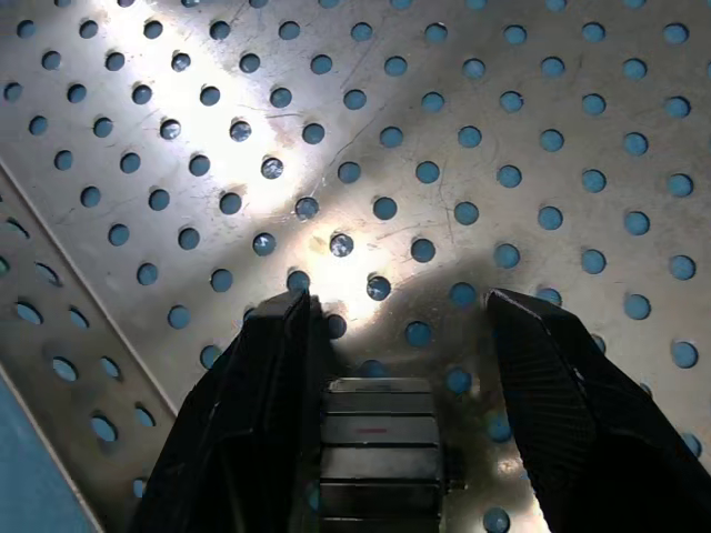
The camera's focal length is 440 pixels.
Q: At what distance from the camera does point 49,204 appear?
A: 0.117 metres
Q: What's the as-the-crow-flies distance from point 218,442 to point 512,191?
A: 0.087 metres
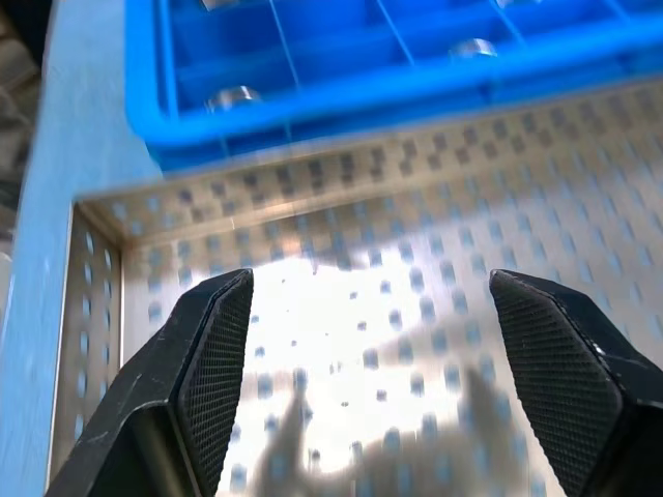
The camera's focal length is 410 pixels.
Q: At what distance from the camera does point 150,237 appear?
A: 0.177 metres
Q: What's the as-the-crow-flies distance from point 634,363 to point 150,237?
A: 0.170 metres
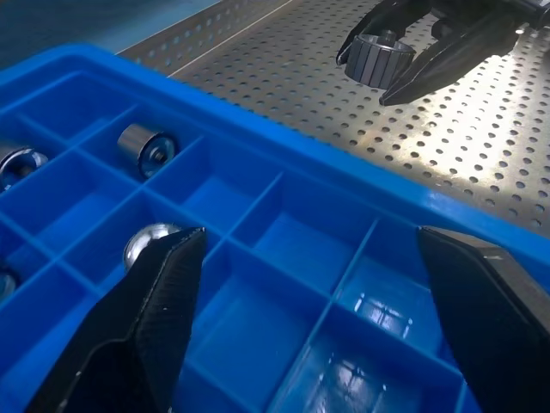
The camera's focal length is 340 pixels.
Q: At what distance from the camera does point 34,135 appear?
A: 0.208 metres
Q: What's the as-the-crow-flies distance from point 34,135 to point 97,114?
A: 0.045 metres
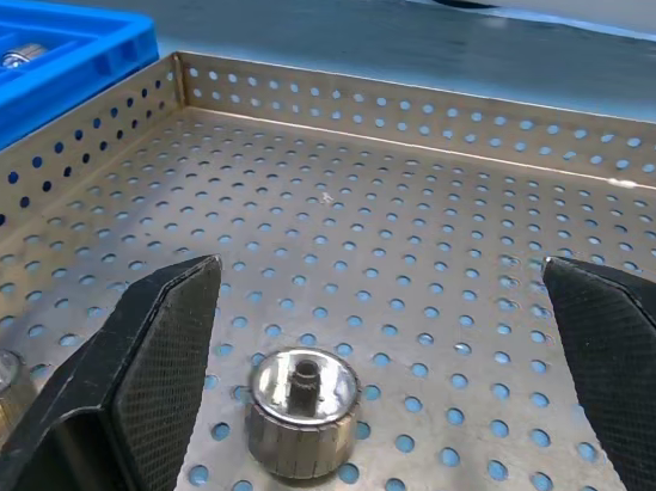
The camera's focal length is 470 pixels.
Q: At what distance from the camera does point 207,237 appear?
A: 0.236 metres
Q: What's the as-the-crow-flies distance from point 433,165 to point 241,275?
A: 0.145 metres
